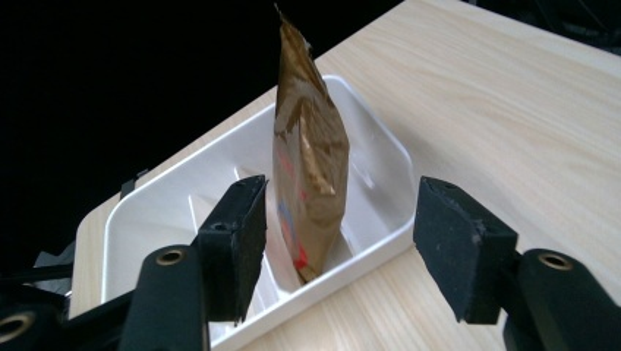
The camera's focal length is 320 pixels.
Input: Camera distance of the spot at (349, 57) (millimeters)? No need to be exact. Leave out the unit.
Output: 431
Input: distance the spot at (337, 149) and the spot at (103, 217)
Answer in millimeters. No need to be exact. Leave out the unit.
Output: 409
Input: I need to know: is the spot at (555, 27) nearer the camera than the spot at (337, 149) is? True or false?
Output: false
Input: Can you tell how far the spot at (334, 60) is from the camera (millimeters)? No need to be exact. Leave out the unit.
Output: 441
